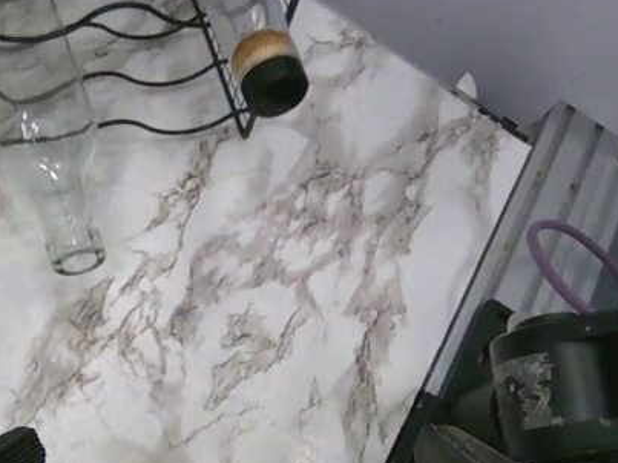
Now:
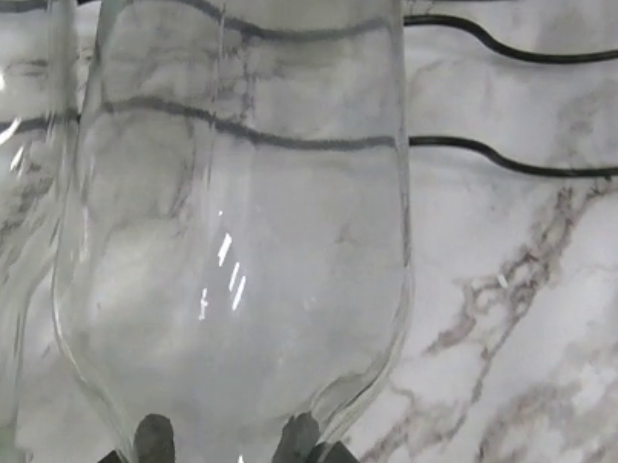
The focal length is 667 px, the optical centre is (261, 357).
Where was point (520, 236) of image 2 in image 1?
[184, 167]
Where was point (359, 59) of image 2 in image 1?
[71, 103]
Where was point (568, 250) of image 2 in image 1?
[213, 169]
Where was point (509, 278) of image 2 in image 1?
[183, 187]
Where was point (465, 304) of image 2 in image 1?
[161, 204]
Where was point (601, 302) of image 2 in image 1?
[240, 190]
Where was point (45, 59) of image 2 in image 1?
out of view
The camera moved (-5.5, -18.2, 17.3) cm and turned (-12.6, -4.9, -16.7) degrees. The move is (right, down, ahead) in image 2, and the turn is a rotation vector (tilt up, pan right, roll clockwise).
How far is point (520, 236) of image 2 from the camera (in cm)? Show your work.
Match in image 1: (184, 167)
Lens distortion: small
With the camera's turn undone = (184, 167) rotated by (12.6, 4.9, 16.7) degrees = (322, -10)
Parallax in y = -10 - 236 = -246 px
Pixels from centre = -10 - 357 = -367 px
Depth = (focal length · move down - pixels from centre · move ahead) / parallax = (667 · (-18.2) - (-367) · 17.3) / (-246) = (-12139.4 - (-6349.1)) / (-246) = -5790.3 / (-246) = 23.5 cm
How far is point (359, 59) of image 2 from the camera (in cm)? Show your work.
Match in image 1: (71, 103)
Lens distortion: small
With the camera's turn undone = (71, 103) rotated by (12.6, 4.9, 16.7) degrees = (223, -118)
Parallax in y = -118 - 59 = -177 px
Pixels from centre = -118 - 357 = -475 px
Depth = (focal length · move down - pixels from centre · move ahead) / parallax = (667 · (-18.2) - (-475) · 17.3) / (-177) = (-12139.4 - (-8217.5)) / (-177) = -3921.9 / (-177) = 22.2 cm
